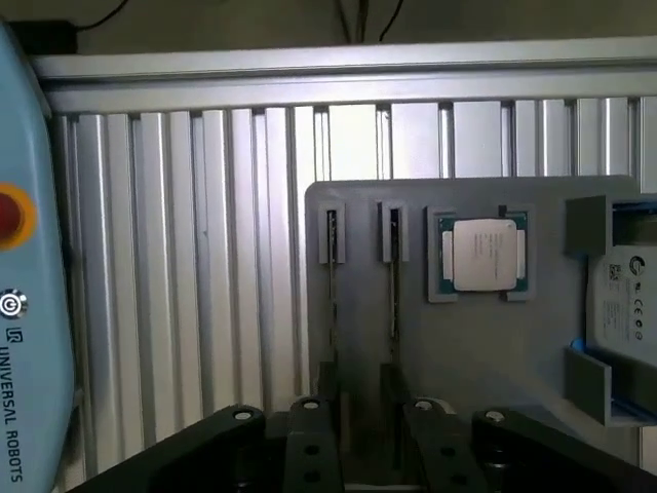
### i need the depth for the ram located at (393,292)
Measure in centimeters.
Approximately 24 centimeters.

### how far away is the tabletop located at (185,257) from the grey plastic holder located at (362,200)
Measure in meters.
My estimate is 0.12 meters.

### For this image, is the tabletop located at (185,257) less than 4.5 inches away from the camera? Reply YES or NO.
NO

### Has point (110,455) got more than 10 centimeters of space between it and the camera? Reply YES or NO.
YES

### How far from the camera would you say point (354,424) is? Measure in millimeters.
Around 255 millimeters.

